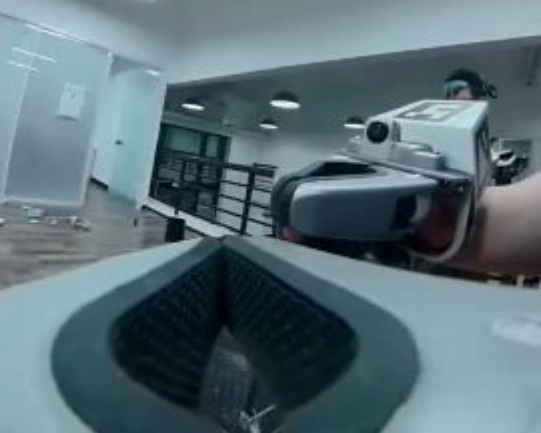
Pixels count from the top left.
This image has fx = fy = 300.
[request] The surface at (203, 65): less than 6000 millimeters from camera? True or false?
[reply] true
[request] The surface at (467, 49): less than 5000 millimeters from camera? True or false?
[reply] true
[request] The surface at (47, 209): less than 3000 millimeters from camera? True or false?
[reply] false
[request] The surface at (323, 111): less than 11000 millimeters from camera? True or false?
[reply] true
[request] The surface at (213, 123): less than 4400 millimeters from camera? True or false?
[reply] false
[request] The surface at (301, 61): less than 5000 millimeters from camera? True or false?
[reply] true
